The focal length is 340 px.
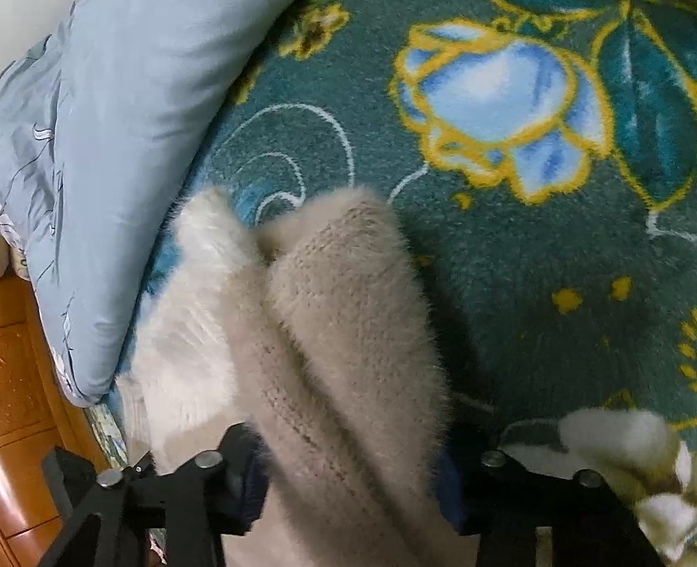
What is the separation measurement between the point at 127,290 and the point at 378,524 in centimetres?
28.7

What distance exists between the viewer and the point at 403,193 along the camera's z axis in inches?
4.62

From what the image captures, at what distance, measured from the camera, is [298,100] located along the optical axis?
5.58 inches

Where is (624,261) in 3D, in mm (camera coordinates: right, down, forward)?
(82, -8, 77)

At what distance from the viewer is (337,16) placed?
12.4 centimetres

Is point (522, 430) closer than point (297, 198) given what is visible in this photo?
Yes

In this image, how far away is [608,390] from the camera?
83 millimetres

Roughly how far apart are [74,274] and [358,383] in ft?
1.267

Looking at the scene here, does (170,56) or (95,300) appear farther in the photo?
(95,300)

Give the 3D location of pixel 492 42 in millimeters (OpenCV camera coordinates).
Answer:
(50, -85, 89)

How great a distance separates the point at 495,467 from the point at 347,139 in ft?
0.405

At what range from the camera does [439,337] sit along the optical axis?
11.8cm

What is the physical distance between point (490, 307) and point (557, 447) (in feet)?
0.188

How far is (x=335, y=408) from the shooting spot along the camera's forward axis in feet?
0.279

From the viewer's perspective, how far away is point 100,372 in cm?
35.4

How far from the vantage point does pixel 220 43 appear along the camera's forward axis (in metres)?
0.132

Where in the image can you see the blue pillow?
(139, 83)

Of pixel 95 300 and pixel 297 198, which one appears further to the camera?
pixel 95 300
